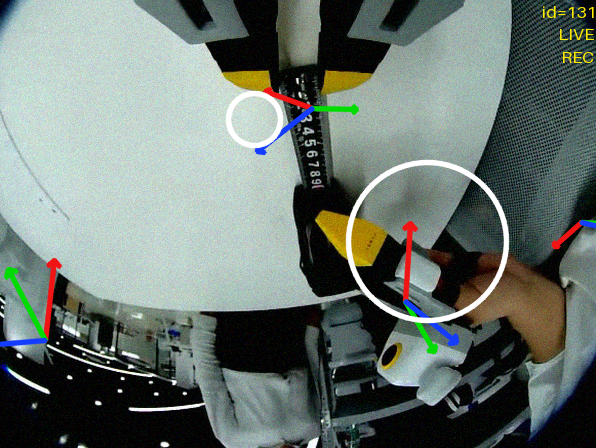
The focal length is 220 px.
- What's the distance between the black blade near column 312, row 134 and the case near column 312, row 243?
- Straight-line distance, the black blade near column 312, row 134 to the case near column 312, row 243: 89 millimetres.
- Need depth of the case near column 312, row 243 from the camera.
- The case near column 312, row 243 is at a depth of 183 millimetres.
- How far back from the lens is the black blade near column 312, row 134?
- Seen from the camera, the black blade near column 312, row 134 lies at a depth of 138 millimetres.
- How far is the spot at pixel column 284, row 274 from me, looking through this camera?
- The image puts the spot at pixel column 284, row 274 at a depth of 377 millimetres.
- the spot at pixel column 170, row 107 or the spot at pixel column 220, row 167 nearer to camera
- Of the spot at pixel column 220, row 167 and the spot at pixel column 170, row 107, the one nearer the lens is the spot at pixel column 170, row 107.
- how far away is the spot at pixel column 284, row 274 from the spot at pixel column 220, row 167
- The Euclidean distance from the spot at pixel column 220, row 167 to the spot at pixel column 284, row 274 measures 250 millimetres.
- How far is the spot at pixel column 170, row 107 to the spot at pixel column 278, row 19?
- A string stretched from the spot at pixel column 170, row 107 to the spot at pixel column 278, row 19 would measure 93 millimetres.
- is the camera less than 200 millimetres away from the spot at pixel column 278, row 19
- yes
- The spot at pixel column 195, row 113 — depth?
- From where the picture was taken, the spot at pixel column 195, row 113 is about 126 millimetres away.
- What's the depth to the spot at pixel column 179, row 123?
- Measured from the camera, the spot at pixel column 179, row 123 is 129 millimetres away.
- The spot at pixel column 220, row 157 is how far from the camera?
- From where the picture was taken, the spot at pixel column 220, row 157 is about 162 millimetres away.
